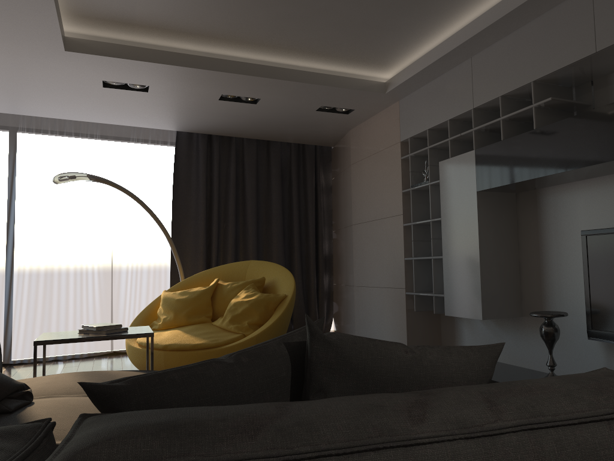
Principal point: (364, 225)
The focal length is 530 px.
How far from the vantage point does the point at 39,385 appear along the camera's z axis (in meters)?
2.26

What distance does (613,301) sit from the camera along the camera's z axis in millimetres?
3180

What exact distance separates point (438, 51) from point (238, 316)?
103 inches

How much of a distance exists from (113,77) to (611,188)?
3861 millimetres

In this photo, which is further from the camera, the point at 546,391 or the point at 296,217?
the point at 296,217

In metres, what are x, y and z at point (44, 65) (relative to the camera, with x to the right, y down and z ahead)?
(-2.44, -1.21, 4.01)

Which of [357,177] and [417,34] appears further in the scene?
[357,177]

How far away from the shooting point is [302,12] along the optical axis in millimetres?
3673

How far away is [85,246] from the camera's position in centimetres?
586

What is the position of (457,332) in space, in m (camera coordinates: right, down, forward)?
(0.84, 0.99, 4.84)

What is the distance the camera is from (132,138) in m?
6.15

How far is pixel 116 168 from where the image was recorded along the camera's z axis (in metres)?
6.07

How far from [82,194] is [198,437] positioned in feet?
19.5

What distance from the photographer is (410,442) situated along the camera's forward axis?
0.75 meters

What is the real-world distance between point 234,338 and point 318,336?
3199 millimetres

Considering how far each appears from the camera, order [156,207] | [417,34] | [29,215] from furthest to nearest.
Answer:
[156,207] → [29,215] → [417,34]

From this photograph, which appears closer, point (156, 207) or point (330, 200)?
point (156, 207)

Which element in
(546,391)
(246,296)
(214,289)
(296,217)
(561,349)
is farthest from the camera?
(296,217)

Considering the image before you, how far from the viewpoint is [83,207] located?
5861mm

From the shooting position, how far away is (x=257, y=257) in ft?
21.3

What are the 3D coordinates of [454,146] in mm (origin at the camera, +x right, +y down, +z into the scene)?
(732, -648, 4325)

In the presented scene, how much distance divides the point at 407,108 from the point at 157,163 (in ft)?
10.6

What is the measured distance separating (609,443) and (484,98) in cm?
338
